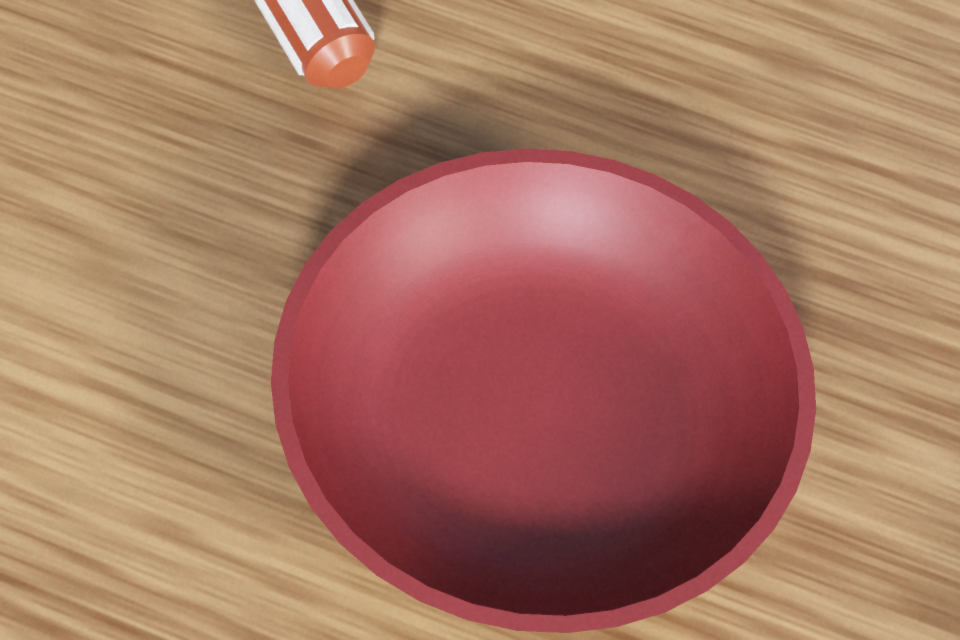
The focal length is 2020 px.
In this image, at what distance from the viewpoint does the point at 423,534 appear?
1.155 feet

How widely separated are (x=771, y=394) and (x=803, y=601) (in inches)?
1.45

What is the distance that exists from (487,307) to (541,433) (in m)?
0.028

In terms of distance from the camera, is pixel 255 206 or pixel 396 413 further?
pixel 255 206

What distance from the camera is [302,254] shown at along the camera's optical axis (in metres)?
0.387

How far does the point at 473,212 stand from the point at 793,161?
0.070 m

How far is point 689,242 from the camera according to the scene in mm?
375

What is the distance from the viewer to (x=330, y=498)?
1.122 ft

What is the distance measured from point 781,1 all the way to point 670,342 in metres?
0.090

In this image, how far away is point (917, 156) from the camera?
406 mm

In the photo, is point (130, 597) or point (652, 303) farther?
point (652, 303)

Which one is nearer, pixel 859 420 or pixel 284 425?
pixel 284 425

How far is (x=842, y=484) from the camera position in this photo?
1.211 ft

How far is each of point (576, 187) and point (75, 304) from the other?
0.096 m

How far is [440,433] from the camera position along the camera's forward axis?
1.197 ft

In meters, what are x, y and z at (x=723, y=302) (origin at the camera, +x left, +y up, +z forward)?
(-0.045, 0.003, 0.372)

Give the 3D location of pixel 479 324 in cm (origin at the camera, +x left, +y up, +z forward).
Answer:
(0.0, -0.1, 37.7)

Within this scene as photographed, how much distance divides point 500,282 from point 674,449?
0.046 metres

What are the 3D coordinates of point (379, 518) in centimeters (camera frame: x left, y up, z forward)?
(1.7, -3.4, 34.9)

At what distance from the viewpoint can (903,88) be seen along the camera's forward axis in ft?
1.359

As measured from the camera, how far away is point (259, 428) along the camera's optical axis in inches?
14.48
